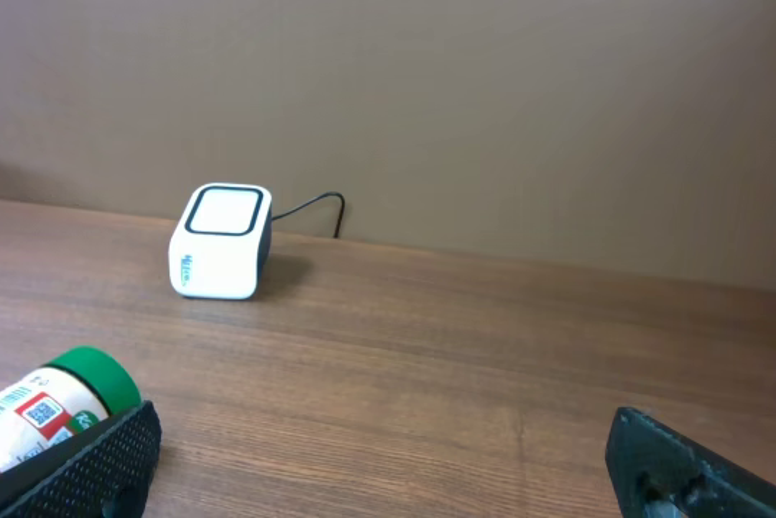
Along where the gripper points, the separation between its tips and the green lid @ (x=86, y=361) is 16 cm.
Relative to my fingers, the green lid @ (x=86, y=361) is on my left.
